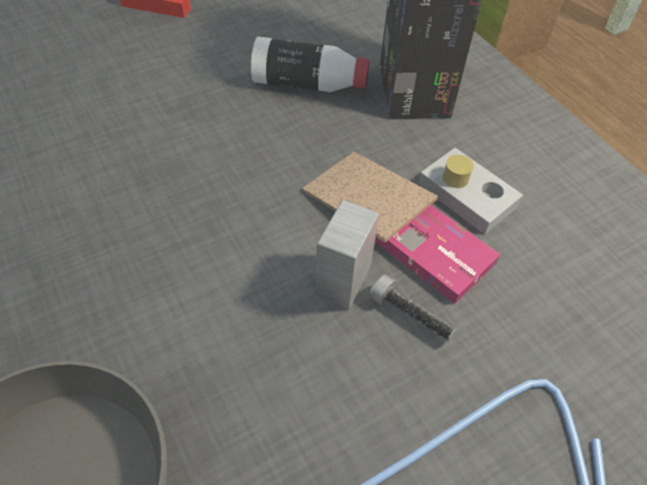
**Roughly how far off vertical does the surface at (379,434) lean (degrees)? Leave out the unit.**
90

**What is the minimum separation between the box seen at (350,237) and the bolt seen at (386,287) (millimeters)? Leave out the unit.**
11

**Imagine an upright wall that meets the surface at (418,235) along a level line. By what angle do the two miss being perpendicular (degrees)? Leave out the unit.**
0

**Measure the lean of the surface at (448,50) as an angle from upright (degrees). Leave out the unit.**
0

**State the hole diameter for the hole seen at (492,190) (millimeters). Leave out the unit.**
20

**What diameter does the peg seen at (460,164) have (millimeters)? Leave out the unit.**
24

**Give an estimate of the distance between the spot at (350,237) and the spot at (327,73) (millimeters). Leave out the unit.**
238

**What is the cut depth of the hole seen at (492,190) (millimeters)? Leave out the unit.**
14

